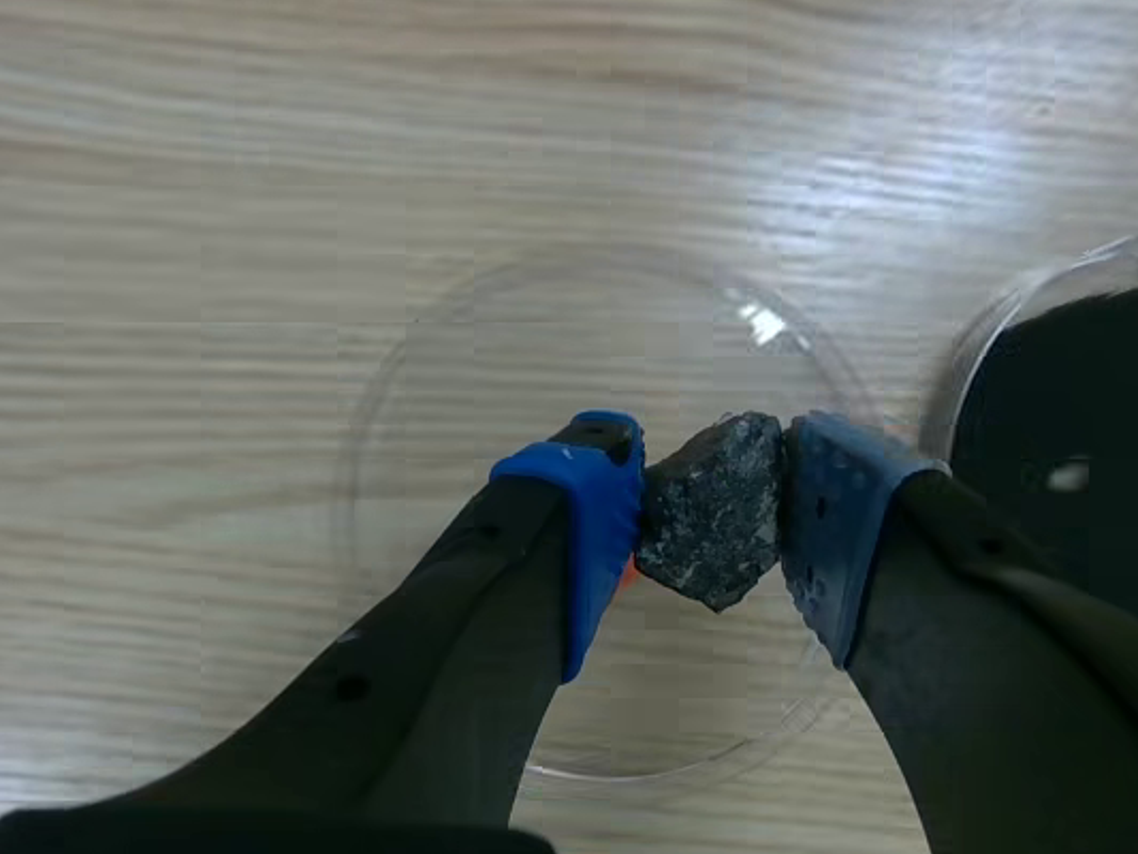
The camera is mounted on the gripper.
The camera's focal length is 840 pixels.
The width of the mineral is 0.022 m.
The mineral has a depth from the camera of 0.139 m.
The camera depth at the empty petri dish is 0.152 m.
